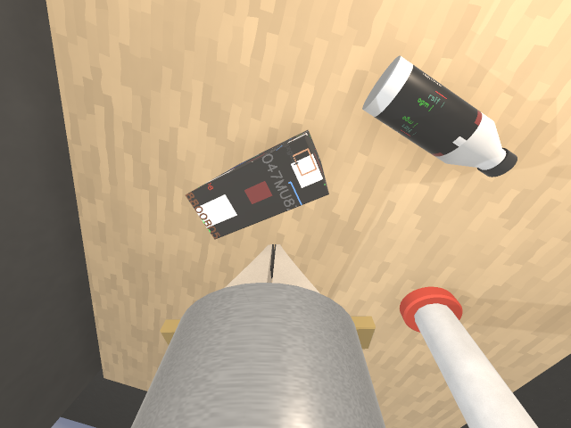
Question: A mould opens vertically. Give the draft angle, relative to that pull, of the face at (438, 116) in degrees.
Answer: 86

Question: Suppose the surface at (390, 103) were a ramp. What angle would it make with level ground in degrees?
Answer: 32

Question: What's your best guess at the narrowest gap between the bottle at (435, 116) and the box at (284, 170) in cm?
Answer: 6.3

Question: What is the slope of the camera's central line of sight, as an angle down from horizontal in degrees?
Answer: 65

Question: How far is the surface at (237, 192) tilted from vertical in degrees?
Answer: 90

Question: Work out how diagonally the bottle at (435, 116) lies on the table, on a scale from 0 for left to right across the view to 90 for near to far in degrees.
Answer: 29

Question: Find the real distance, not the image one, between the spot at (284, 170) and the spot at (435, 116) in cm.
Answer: 16.9

